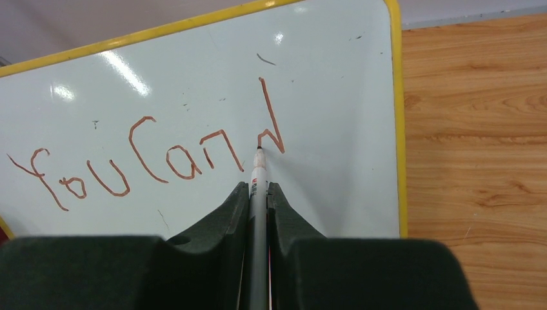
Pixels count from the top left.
Prompt: What depth would a depth sensor at the camera report for the thin white marker located at (258, 184)? A rough figure will do.
Response: 142 mm.

Prompt: What distance is point (282, 174) from the camera at? A rough figure will do.
Response: 197 mm.

Prompt: I'm trying to figure out how much farther back point (458, 214) is than point (319, 212). Any idea? A rough figure will do.
Response: 90 mm.

Prompt: Report the depth value at point (503, 286). A rough figure will do.
Response: 258 mm.

